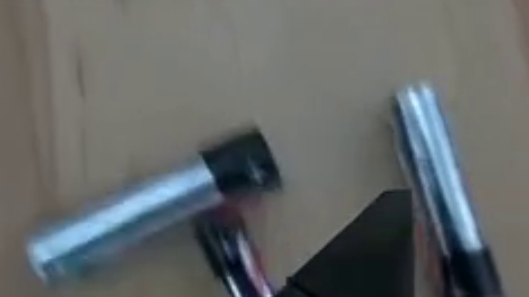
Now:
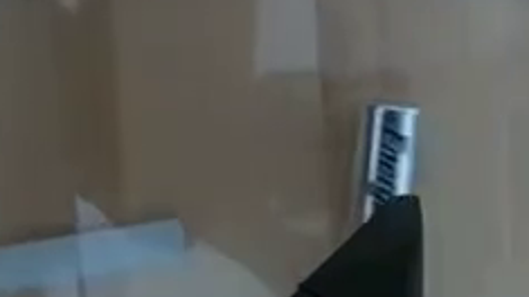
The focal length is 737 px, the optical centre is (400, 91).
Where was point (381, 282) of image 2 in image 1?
on the gripper
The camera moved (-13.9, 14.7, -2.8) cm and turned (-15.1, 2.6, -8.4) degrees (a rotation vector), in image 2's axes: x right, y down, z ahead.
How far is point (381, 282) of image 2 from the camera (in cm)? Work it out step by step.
In image 1: it moves with the camera, so can't triangulate
Depth by eye ≈ 7.5 cm
